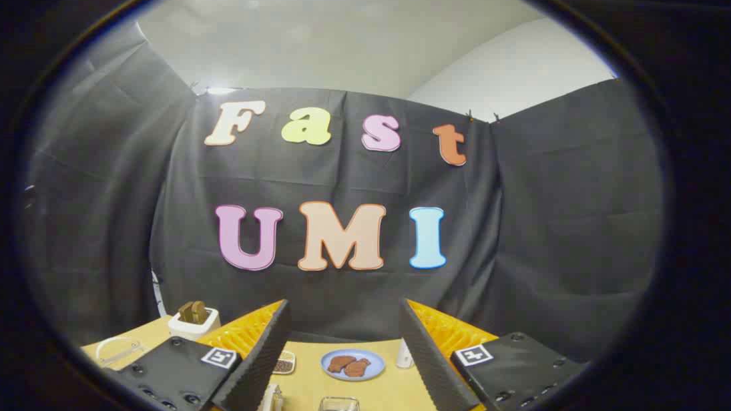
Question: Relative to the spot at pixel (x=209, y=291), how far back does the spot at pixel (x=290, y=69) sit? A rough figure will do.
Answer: roughly 126 cm

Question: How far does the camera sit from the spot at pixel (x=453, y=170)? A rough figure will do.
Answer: roughly 108 cm

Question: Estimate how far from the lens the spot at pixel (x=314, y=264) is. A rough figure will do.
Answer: roughly 83 cm

